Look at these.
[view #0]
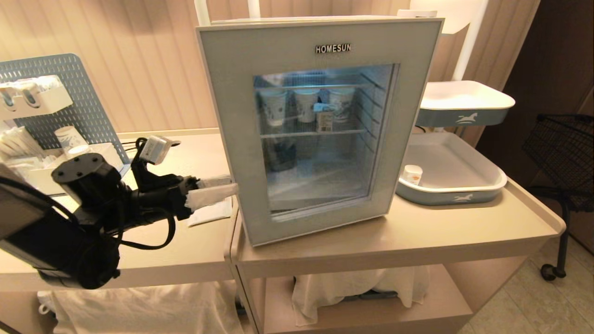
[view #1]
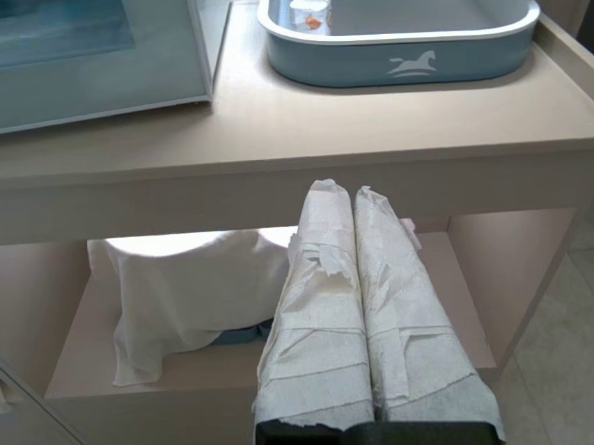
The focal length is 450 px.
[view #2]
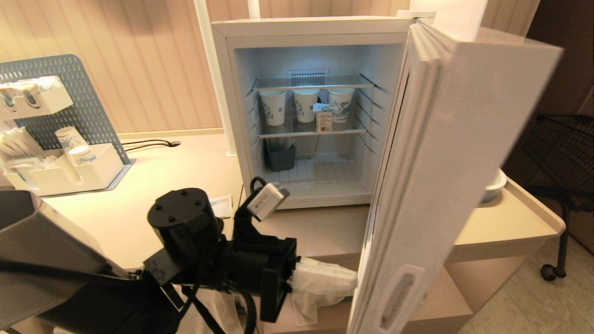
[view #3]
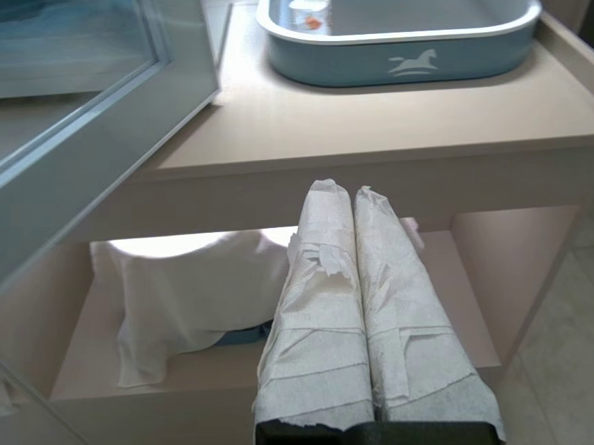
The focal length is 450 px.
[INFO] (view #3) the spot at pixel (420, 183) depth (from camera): 47.6 centimeters
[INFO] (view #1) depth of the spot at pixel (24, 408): 81.9 centimeters
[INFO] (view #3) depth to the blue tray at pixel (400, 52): 50.7 centimeters
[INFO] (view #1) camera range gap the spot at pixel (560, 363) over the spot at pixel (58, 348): 33.4 centimeters
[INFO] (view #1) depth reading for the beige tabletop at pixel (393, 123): 47.6 centimeters
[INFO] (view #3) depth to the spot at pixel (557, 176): 47.9 centimeters
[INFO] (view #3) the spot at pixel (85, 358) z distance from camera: 85.7 centimeters
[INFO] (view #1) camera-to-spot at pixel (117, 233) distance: 51.2 centimeters
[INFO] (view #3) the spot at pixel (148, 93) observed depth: 43.3 centimeters
